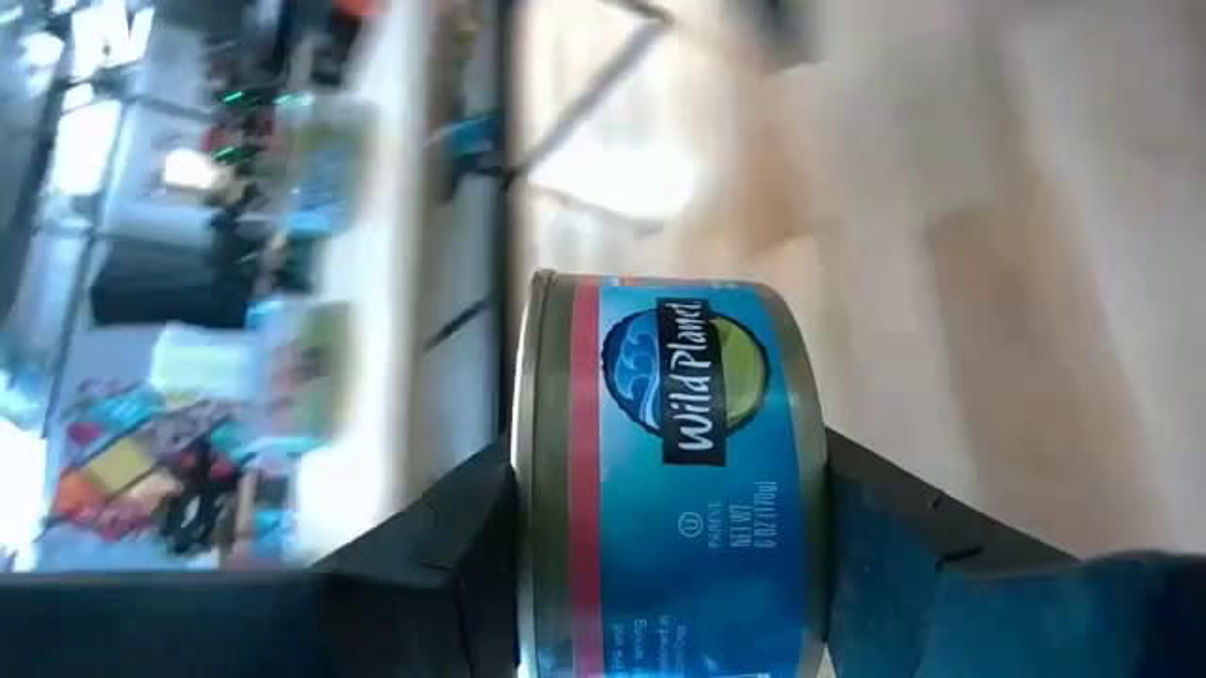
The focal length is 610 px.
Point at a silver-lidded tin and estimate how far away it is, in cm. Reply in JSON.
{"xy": [668, 430], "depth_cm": 8.2}
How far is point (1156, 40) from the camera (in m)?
0.17
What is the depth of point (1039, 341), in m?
0.18
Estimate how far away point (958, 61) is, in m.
0.21
